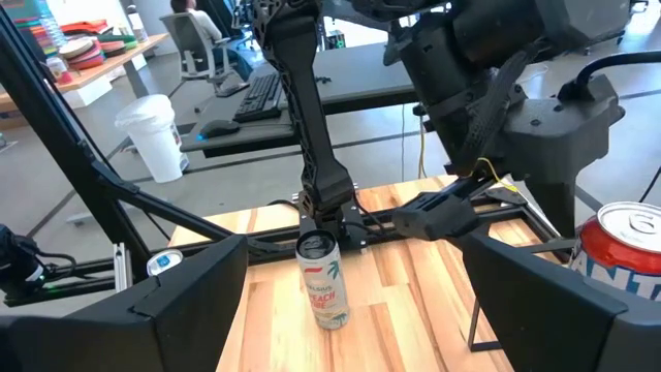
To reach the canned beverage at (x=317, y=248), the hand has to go left.
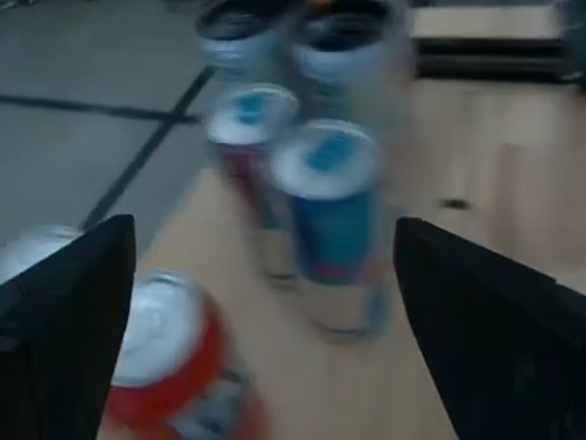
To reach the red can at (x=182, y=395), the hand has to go left.
